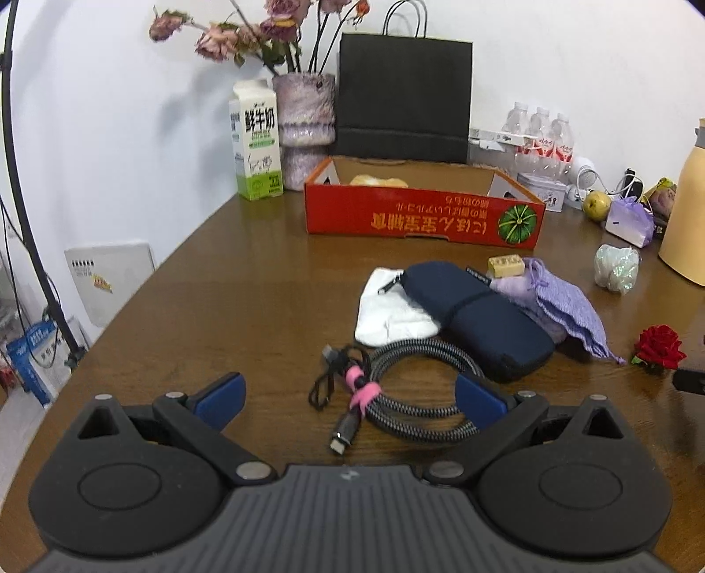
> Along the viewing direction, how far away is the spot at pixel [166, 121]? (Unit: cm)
64.1
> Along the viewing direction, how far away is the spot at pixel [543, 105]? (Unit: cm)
59.3
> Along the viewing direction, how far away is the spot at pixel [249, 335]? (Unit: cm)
26.3
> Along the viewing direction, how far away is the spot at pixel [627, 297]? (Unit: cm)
31.5
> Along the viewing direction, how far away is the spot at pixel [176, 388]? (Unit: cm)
20.9
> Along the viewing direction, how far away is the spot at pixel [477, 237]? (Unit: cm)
41.6
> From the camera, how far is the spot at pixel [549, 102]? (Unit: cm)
58.6
